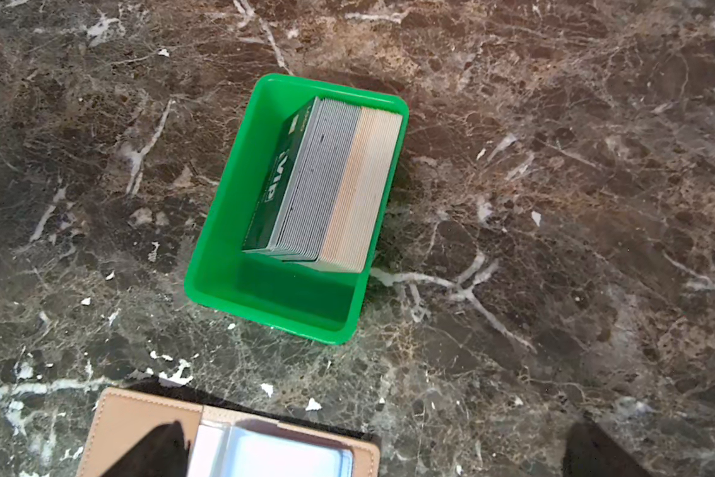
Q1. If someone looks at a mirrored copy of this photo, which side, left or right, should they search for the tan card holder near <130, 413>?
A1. right

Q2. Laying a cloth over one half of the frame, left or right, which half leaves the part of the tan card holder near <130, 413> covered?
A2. left

